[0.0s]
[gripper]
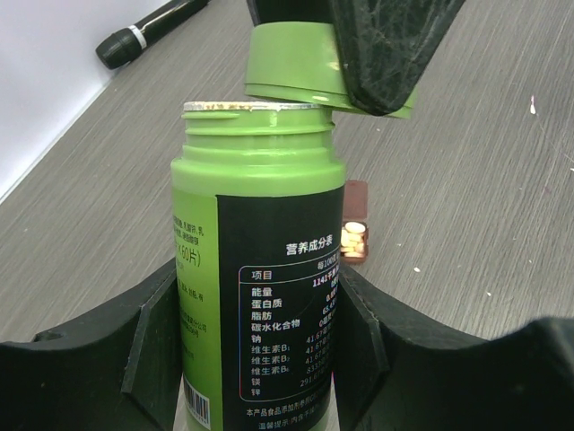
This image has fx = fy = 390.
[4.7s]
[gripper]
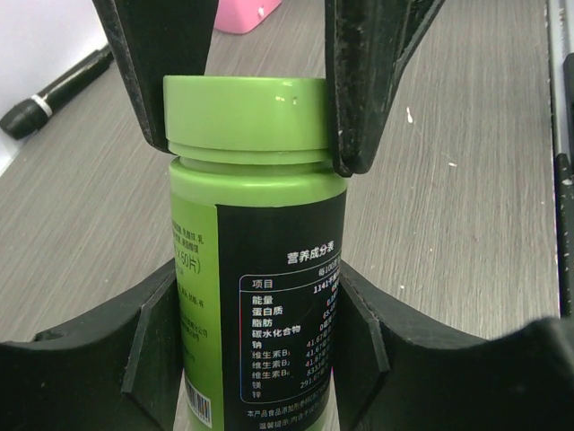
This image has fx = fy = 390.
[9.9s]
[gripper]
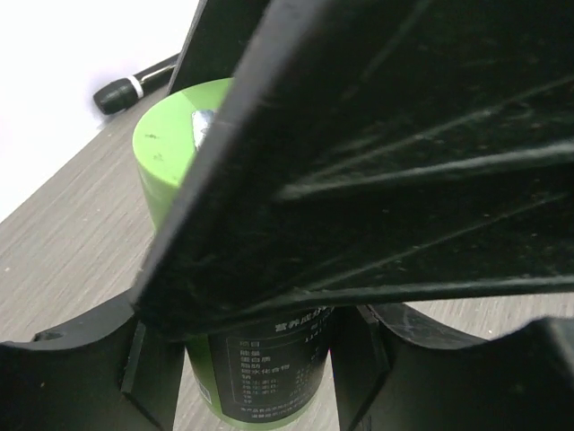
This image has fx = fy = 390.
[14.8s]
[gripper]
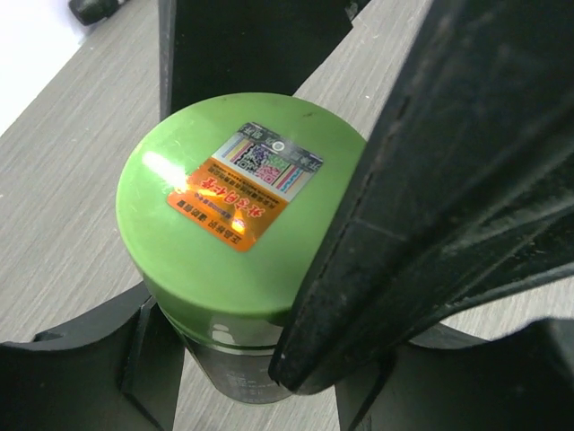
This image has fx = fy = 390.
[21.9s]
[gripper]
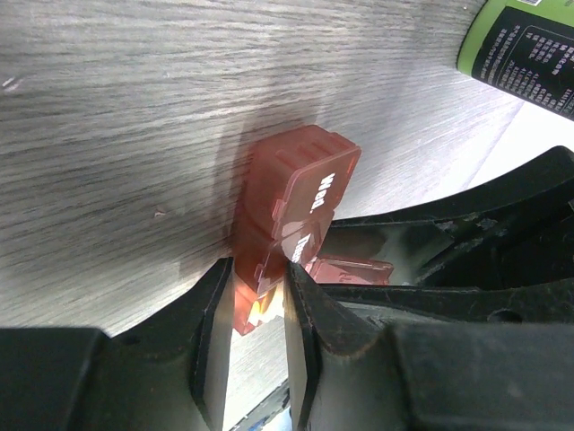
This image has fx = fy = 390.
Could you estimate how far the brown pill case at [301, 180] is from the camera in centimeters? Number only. 11.9
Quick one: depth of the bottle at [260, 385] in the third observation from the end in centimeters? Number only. 10.6
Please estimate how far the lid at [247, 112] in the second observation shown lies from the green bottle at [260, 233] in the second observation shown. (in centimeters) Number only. 2.7
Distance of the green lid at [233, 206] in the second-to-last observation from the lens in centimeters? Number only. 6.5
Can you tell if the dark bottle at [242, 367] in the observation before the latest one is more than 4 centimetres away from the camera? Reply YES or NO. YES
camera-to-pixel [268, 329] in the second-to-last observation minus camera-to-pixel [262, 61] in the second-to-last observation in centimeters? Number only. -3.0
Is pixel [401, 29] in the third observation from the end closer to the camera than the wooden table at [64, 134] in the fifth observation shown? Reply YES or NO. YES
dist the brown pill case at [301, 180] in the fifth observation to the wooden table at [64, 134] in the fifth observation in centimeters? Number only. 6.6
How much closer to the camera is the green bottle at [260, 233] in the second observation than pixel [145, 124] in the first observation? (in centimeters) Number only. 43.9
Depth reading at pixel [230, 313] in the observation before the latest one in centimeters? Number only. 5.8
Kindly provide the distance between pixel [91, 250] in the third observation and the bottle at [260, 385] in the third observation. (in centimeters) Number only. 44.2
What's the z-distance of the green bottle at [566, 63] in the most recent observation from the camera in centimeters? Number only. 19.5
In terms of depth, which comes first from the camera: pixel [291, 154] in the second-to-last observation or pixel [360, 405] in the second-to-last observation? pixel [291, 154] in the second-to-last observation
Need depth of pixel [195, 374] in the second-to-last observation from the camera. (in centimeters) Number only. 34.4
